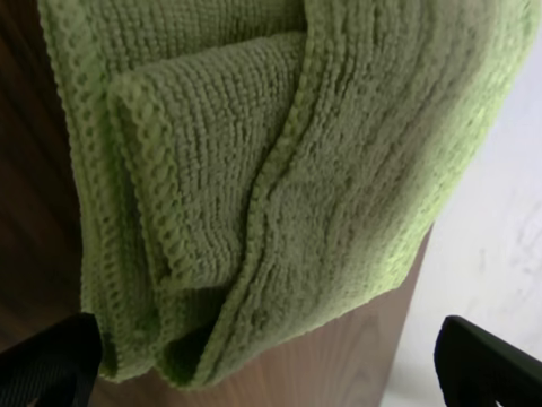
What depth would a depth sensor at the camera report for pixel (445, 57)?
10.1 centimetres
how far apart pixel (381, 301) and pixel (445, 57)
28.1 centimetres
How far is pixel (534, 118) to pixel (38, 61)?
31.2 centimetres
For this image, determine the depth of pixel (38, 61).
7.2 centimetres
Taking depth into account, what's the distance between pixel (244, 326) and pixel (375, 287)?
6.5 centimetres
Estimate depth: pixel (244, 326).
9.4 centimetres
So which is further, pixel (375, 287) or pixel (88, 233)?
Pixel (375, 287)
